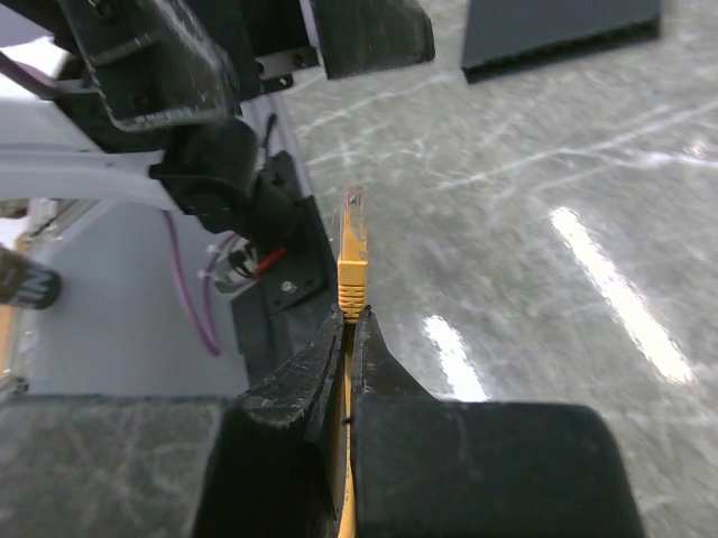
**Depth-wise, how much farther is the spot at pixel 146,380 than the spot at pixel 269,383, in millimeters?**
410 millimeters.

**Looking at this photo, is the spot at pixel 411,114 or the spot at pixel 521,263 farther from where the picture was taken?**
The spot at pixel 411,114.

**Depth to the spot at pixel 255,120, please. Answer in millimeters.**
563 millimeters.

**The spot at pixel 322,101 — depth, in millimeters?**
535 millimeters.

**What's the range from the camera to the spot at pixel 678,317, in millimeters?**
270 millimeters.

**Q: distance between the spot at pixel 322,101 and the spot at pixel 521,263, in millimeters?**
330 millimeters.

